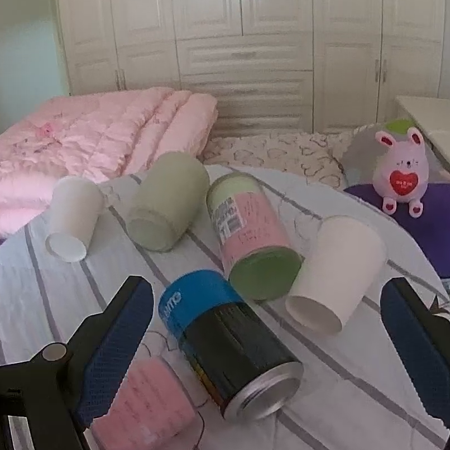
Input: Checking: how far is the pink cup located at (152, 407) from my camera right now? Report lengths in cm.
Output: Roughly 17.5 cm from the viewpoint.
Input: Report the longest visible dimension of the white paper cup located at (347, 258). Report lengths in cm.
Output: Probably 10.0 cm.
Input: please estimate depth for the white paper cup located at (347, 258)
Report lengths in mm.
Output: Somewhere near 270 mm.
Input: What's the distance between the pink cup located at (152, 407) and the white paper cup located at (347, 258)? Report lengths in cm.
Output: That's roughly 18.5 cm.
